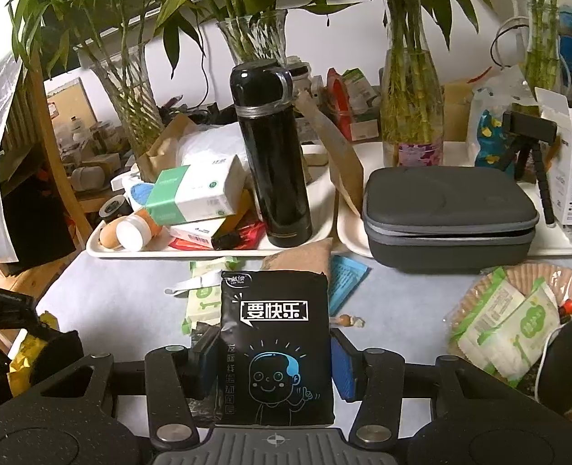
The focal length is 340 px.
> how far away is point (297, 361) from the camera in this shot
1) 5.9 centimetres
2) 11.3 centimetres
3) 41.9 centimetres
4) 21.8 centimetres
2
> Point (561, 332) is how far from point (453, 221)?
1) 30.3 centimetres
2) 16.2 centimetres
2
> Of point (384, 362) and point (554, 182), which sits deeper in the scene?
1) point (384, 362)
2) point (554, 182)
2
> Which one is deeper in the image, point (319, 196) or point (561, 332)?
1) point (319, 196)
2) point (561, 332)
1
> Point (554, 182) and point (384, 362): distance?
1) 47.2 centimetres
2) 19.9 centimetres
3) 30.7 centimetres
1
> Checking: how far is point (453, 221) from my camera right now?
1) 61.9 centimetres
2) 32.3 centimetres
2
